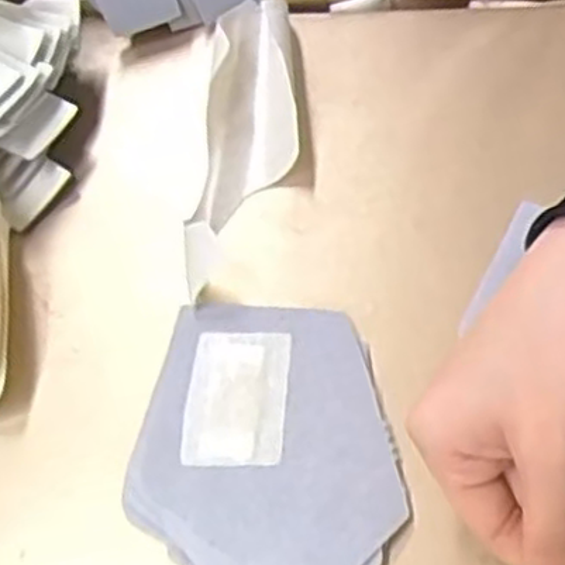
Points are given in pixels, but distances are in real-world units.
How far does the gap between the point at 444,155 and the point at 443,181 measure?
16 millimetres

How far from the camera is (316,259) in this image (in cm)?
39.5

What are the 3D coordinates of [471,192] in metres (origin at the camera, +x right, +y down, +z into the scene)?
(0.084, -0.040, 0.405)

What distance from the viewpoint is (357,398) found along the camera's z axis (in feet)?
1.154

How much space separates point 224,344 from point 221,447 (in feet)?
0.145

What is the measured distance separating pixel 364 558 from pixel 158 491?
77mm

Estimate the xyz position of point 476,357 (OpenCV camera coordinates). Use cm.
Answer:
(6.3, 2.4, 29.6)

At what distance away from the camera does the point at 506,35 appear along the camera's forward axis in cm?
45.2

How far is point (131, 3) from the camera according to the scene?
18.24 inches

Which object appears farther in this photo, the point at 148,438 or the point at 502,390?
the point at 148,438

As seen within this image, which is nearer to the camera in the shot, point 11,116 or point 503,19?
point 11,116

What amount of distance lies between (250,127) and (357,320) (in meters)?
0.120

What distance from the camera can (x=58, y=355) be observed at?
0.392m

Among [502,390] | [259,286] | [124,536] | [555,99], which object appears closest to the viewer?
[502,390]

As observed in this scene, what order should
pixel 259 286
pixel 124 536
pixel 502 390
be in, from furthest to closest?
pixel 259 286, pixel 124 536, pixel 502 390

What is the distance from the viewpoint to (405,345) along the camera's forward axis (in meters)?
0.367

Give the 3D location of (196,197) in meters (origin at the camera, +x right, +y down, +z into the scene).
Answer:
(-0.039, -0.039, 0.435)

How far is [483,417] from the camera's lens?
28.8 cm

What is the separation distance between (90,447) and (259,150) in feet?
0.503

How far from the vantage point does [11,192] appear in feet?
1.413

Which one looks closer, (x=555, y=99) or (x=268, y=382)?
(x=268, y=382)

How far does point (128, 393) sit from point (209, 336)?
41 millimetres

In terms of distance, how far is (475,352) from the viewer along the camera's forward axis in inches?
11.73
